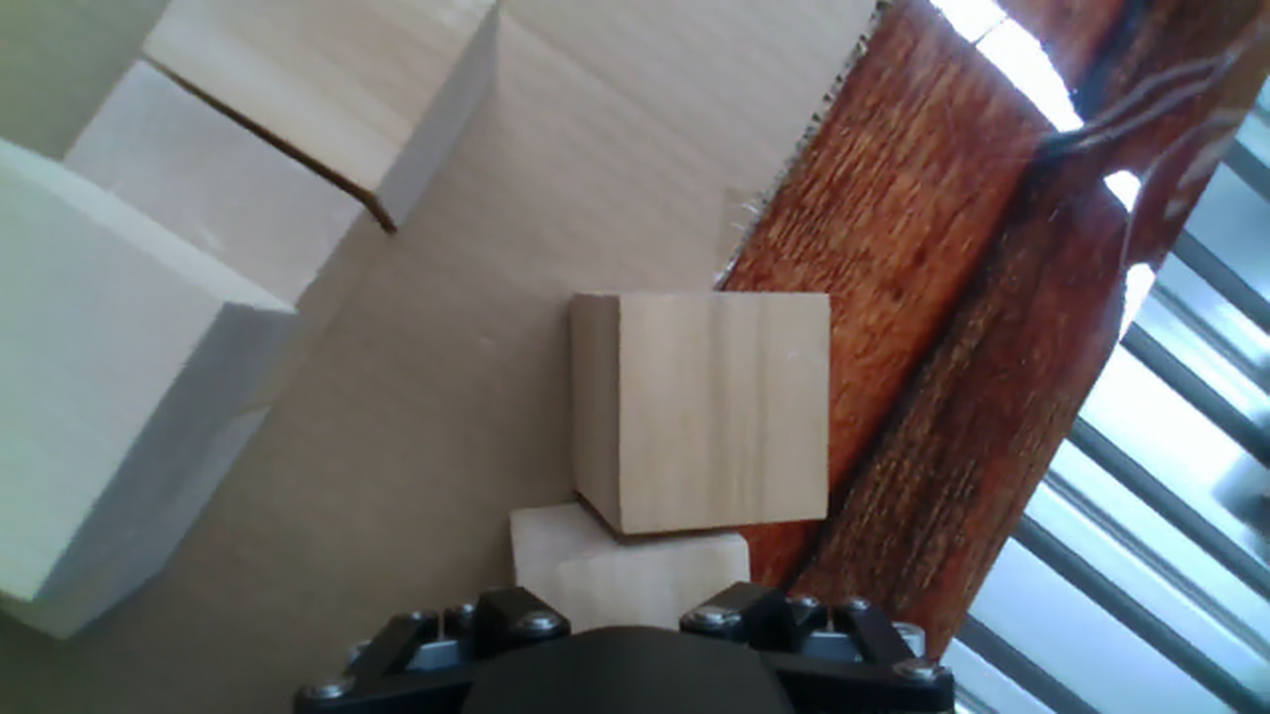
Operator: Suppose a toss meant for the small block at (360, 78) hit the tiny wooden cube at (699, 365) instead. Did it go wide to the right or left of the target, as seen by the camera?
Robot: right
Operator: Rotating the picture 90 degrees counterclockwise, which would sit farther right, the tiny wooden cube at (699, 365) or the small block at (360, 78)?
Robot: the tiny wooden cube
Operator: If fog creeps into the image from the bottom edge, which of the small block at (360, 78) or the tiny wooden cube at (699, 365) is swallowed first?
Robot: the tiny wooden cube
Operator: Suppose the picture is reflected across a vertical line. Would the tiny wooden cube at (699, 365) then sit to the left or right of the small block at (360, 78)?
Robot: left
